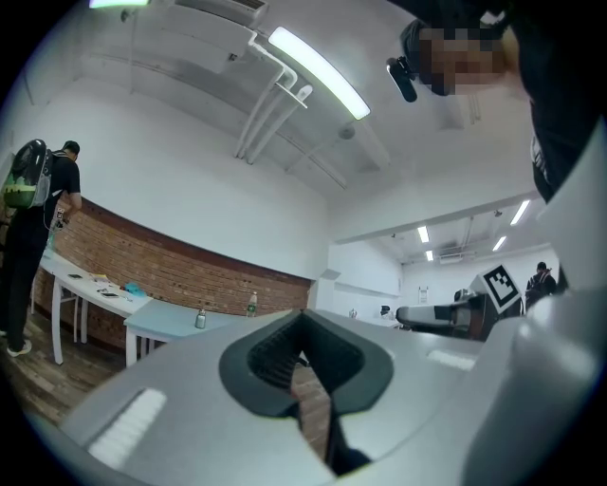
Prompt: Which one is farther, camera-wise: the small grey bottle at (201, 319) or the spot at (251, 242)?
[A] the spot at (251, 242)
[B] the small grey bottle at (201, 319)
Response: A

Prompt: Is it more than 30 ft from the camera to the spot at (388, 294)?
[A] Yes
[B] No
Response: B

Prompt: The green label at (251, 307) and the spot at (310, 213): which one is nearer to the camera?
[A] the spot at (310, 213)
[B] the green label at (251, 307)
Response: B

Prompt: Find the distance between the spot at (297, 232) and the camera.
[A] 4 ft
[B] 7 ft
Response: B

